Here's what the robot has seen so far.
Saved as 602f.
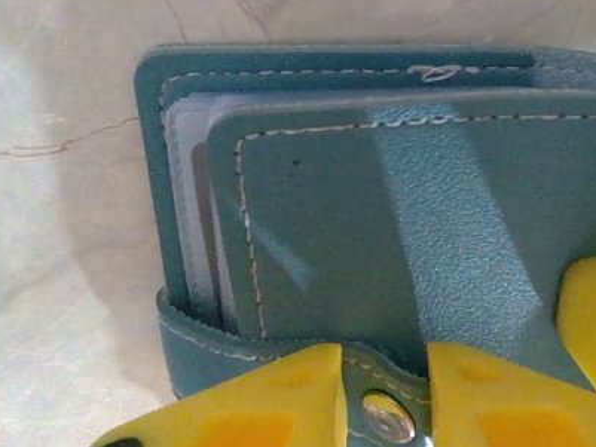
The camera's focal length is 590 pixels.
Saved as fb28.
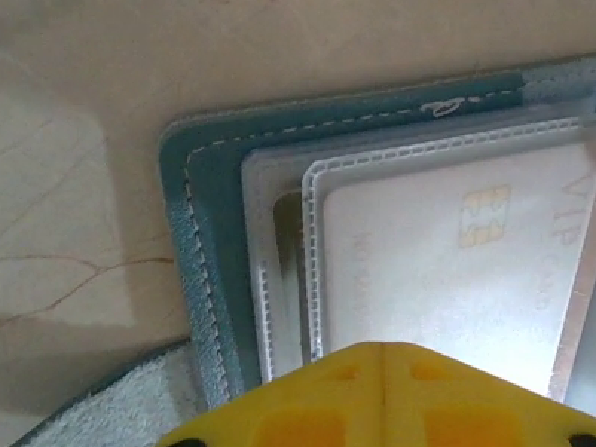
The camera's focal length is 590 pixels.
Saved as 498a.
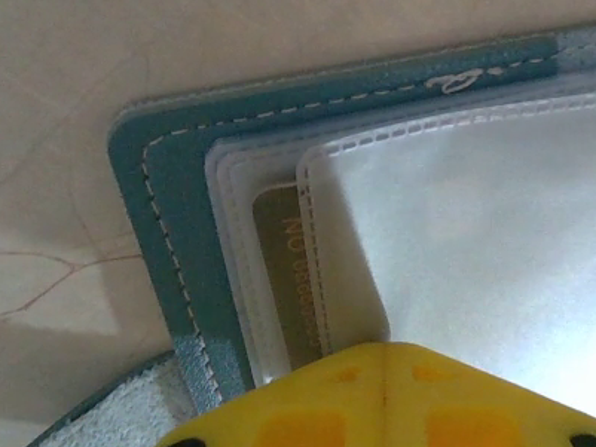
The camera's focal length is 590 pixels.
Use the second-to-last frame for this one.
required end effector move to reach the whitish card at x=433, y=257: Right 0.8 cm, then up 1.5 cm, then forward 1.1 cm
